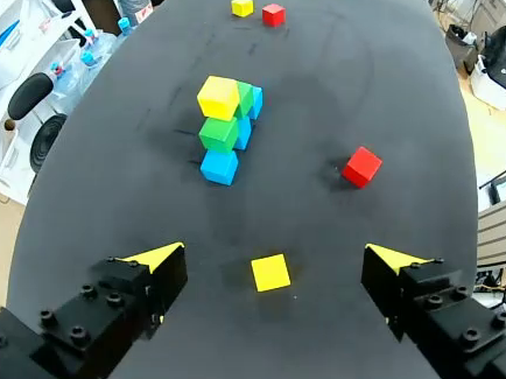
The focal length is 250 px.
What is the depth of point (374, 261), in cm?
9.1
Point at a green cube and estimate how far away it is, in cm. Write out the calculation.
Pixel: (219, 134)
Edges: (218, 119), (218, 151)
Size in pixels = 151 - 119 = 32 px
Physical size ≈ 3.2 cm
Distance = focal length × physical size / size in pixels = 250 × 3.2 / 32 = 25.0 cm
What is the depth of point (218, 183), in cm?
27.8
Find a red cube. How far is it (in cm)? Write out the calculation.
Pixel: (364, 163)
Edges: (351, 183), (371, 152)
Size in pixels = √((371 - 351)² + (183 - 152)²) = 37 px
Physical size ≈ 4.1 cm
Distance = focal length × physical size / size in pixels = 250 × 4.1 / 37 = 27.7 cm
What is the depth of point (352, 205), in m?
0.26
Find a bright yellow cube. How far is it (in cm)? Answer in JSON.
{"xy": [268, 269], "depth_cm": 20.9}
